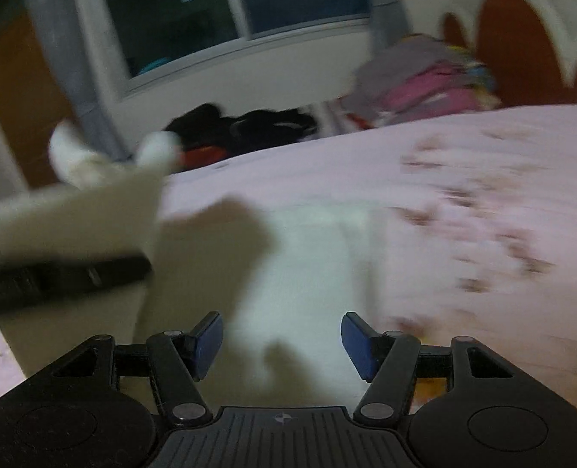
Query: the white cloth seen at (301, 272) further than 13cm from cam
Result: Yes
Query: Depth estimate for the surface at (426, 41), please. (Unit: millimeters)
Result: 1235mm
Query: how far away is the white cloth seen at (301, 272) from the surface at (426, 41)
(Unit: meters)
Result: 1.523m
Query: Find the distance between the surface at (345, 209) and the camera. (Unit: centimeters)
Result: 31.6cm
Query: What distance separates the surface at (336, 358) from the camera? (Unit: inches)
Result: 7.4in
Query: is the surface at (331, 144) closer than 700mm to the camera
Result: Yes
